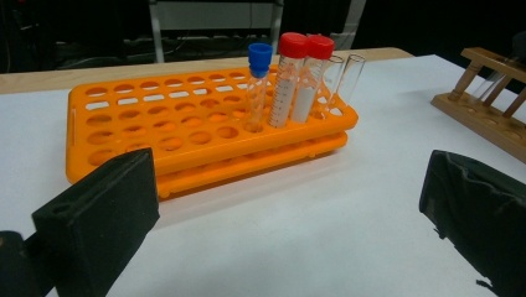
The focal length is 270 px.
Operator: What would you say the width of the blue cap is?
Robot: Approx. 1.5 centimetres
Operator: How long does the blue cap measure from end to end?
Robot: Approx. 2.3 centimetres
Operator: Which is the more distant of the orange rack and the blue cap?
Robot: The orange rack
